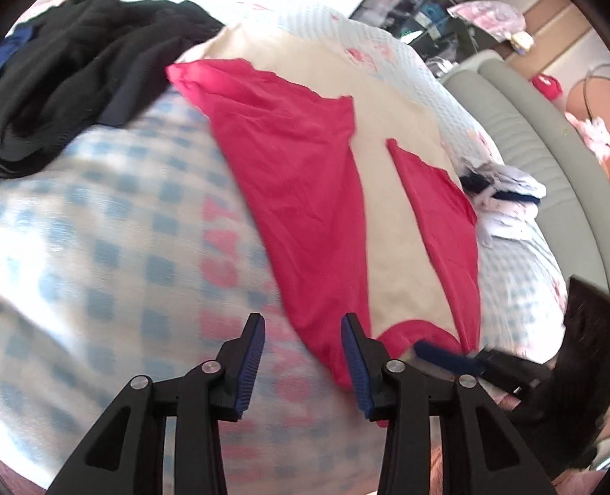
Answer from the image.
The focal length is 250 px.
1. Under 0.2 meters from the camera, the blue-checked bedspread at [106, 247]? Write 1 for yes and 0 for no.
1
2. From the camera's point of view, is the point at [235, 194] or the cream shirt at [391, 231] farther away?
the cream shirt at [391, 231]
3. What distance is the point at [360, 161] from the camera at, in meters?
about 0.264 meters
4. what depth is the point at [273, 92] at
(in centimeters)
about 24.8 centimeters
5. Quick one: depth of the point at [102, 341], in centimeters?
about 8.6 centimeters
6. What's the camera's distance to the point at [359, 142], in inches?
about 11.2 inches
